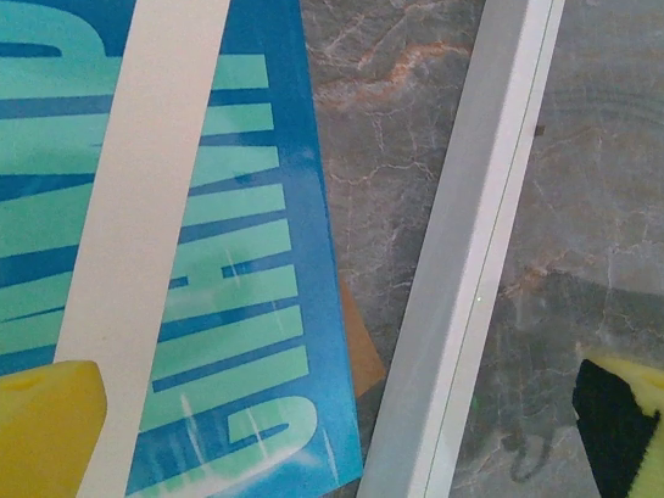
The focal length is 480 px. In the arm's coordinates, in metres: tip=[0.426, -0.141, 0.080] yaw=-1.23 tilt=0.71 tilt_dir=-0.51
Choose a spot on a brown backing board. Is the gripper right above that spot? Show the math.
Brown backing board: at (362, 358)
Going straight down, the gripper lands at: (229, 320)
Gap right in the image: about 0.050 m
Gap up in the image: about -0.021 m
Image right, in the arm's axes = (cos(yaw), sin(yaw)) = (cos(-1.23), sin(-1.23)) = (0.334, -0.942)
Image up, in the arm's axes = (-sin(yaw), cos(yaw)) = (0.942, 0.334)
Move = gap right * image right + gap up * image up = 0.050 * (0.334, -0.942) + (-0.021) * (0.942, 0.334) = (-0.003, -0.054) m
New position = tip + move = (0.426, -0.141) + (-0.003, -0.054) = (0.423, -0.195) m
Length of the move = sqrt((-0.003)^2 + (-0.054)^2) = 0.054 m
Lined up (within 0.02 m)? 0.054 >= 0.02, so no
